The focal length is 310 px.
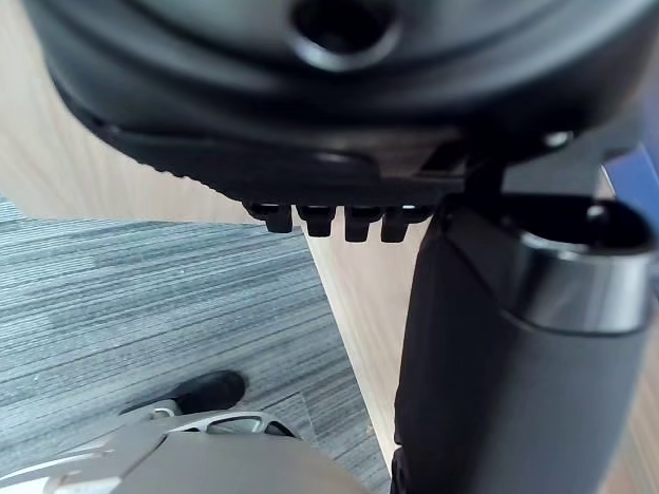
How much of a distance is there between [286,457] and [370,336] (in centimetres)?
51.2

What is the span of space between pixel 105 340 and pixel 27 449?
16.3 centimetres

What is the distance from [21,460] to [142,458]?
50.0 cm

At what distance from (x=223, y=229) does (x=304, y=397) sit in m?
0.348

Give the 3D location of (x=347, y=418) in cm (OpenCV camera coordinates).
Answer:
(3.5, 33.3, 59.2)

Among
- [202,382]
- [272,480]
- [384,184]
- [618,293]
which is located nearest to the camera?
[618,293]

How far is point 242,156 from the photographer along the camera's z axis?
0.178ft

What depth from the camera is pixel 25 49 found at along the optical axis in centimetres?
21.7

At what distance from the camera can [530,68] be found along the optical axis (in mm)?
38

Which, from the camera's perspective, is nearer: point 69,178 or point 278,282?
point 69,178

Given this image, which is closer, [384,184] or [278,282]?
[384,184]

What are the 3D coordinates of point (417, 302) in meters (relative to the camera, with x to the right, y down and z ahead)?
(0.018, 0.011, 0.062)

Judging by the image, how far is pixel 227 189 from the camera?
68 millimetres

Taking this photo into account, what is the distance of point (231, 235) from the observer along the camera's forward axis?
601 millimetres

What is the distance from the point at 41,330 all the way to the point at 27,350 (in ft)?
0.101

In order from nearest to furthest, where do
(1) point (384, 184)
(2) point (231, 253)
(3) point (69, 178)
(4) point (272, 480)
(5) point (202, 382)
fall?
1. (1) point (384, 184)
2. (4) point (272, 480)
3. (3) point (69, 178)
4. (5) point (202, 382)
5. (2) point (231, 253)

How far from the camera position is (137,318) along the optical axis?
508 millimetres

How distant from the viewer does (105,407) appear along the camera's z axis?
46.2cm

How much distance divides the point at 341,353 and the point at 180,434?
1.706ft

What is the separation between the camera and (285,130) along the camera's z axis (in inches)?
1.89

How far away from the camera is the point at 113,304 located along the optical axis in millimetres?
501

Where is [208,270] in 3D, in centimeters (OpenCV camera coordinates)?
(-21.6, 4.3, 56.8)

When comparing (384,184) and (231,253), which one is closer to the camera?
(384,184)
